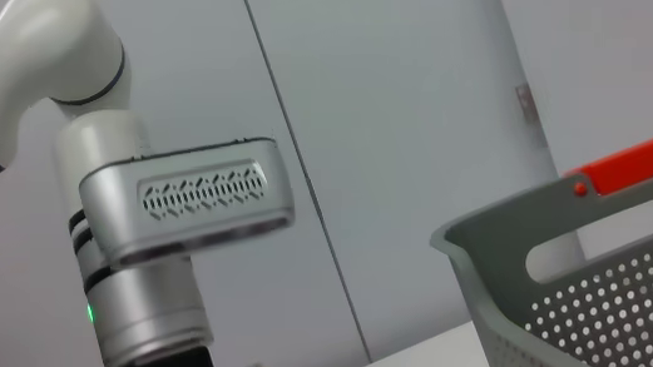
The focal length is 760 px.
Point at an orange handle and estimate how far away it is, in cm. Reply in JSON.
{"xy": [614, 173], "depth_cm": 53.2}
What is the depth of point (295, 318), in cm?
83.0
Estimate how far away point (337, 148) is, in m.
0.831
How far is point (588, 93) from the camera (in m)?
0.760
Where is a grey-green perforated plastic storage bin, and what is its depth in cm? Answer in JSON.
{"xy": [578, 340], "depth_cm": 52.1}
